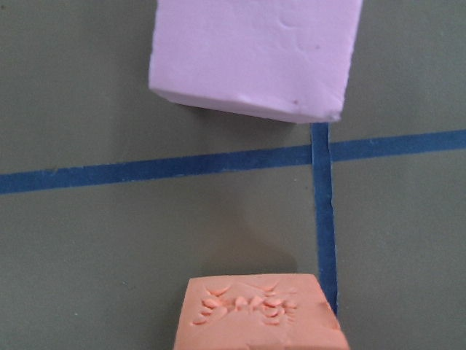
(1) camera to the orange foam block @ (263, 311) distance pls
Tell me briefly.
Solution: The camera is 5 in from the orange foam block @ (263, 311).
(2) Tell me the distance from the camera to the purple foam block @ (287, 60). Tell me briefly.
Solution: About 4 in.
